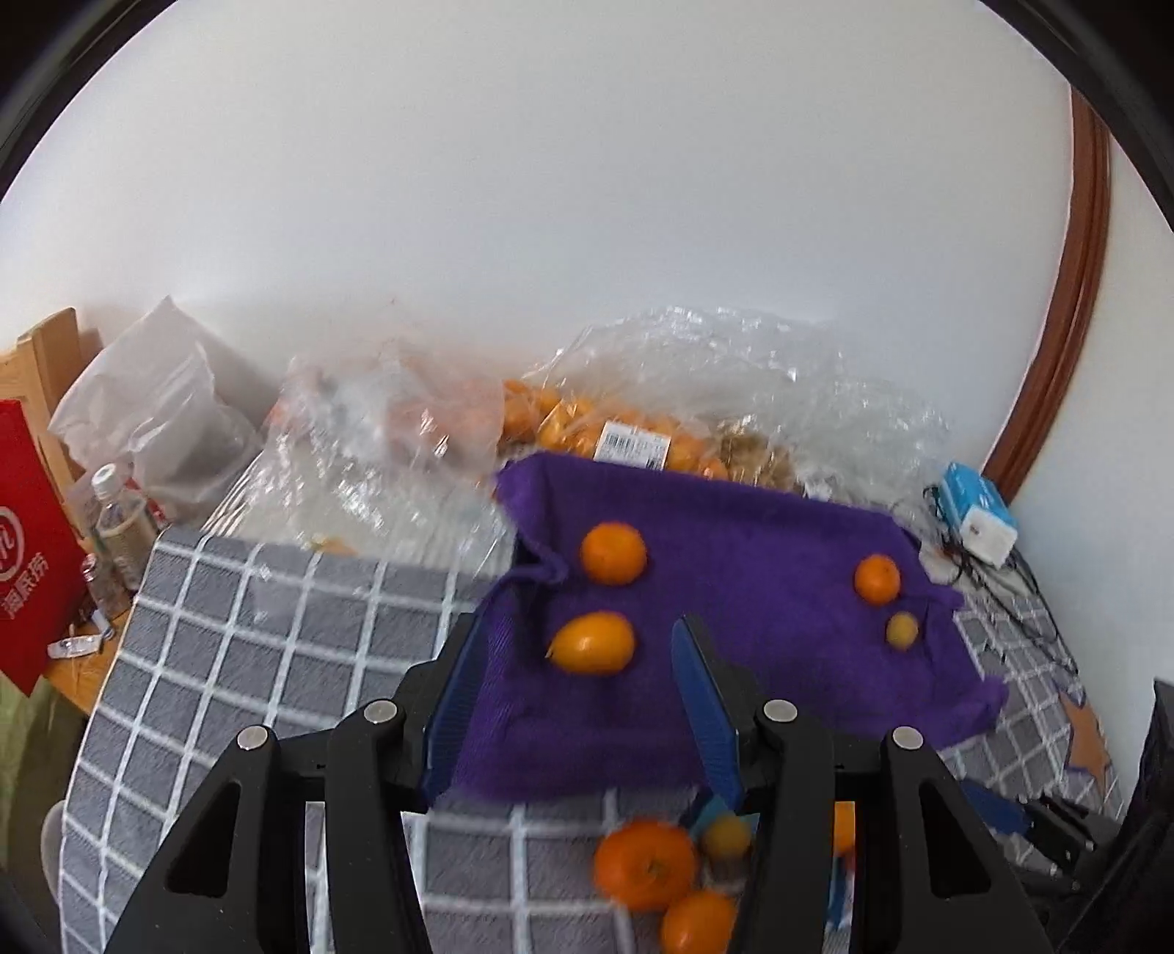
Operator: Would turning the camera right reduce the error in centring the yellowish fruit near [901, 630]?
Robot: Yes.
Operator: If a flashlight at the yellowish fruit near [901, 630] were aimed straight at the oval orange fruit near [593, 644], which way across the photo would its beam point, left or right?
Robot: Left.
